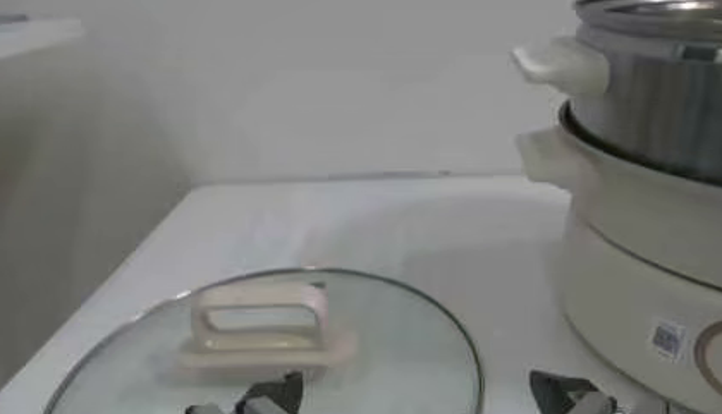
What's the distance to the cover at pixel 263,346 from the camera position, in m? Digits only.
0.36
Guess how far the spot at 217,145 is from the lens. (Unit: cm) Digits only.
73
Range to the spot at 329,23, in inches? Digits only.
26
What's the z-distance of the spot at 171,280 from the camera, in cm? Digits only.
52
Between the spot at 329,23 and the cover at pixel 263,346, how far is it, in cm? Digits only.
42
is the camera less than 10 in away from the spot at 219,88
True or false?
False
